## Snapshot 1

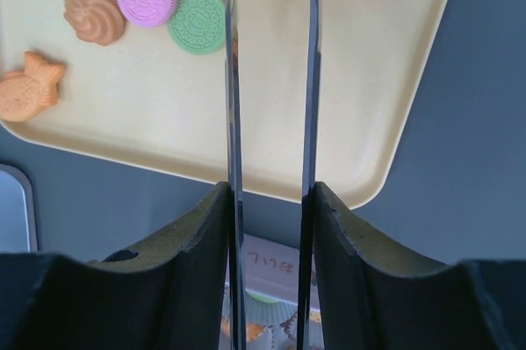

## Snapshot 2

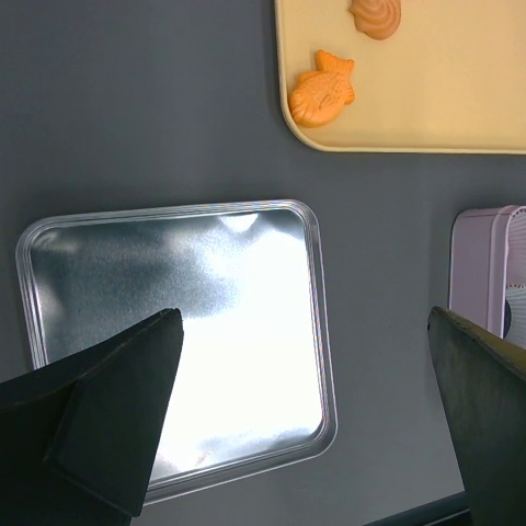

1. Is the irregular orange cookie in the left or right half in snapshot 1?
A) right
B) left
B) left
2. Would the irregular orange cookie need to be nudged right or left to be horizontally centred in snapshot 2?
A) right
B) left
B) left
